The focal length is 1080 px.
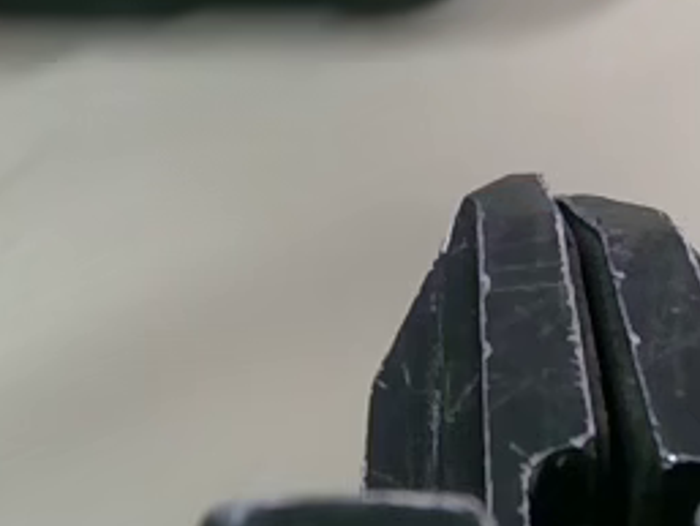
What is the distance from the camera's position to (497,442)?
0.216 feet

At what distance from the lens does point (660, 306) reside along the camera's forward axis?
0.075 m

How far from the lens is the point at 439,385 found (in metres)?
0.073

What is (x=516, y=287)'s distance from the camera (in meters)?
0.078

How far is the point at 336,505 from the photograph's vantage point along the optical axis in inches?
2.56

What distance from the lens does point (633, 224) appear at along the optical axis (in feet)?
0.281

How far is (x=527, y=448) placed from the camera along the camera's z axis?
0.214ft

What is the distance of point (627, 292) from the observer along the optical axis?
0.251ft

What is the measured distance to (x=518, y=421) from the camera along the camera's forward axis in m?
0.067
